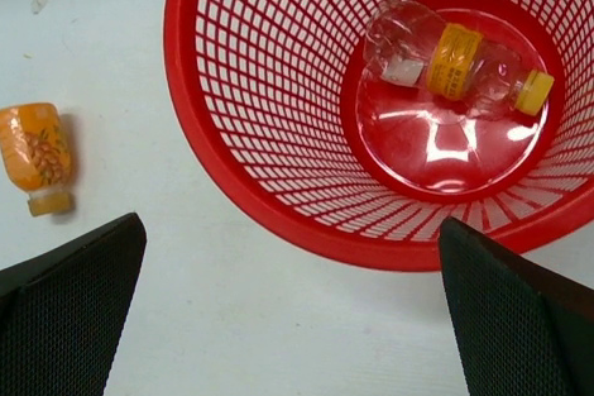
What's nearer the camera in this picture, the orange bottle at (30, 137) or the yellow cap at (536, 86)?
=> yellow cap
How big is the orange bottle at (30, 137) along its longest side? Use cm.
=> 11.7
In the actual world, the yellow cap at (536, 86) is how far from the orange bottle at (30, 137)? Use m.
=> 0.480
